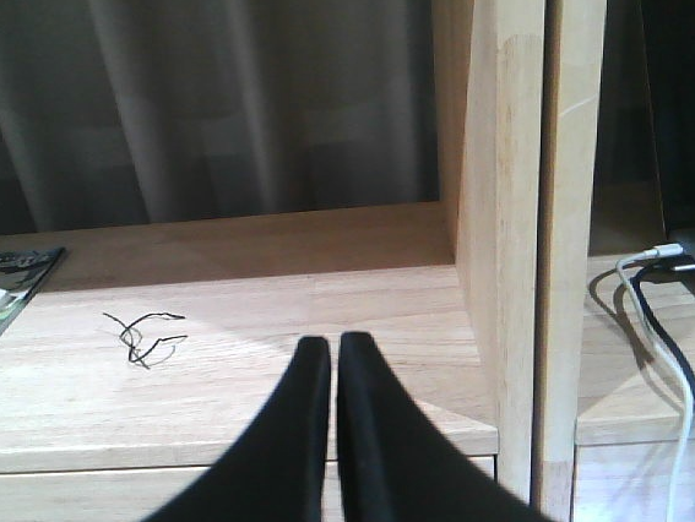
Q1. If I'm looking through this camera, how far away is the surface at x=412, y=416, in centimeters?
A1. 8.7 cm

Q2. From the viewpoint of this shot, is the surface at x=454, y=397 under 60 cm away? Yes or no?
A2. yes

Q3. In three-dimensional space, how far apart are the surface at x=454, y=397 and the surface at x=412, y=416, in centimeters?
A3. 28.4 cm

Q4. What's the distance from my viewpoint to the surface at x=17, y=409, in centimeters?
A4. 39.5 cm

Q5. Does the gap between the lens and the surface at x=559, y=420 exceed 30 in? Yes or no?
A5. no

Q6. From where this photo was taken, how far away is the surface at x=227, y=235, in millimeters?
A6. 577 mm

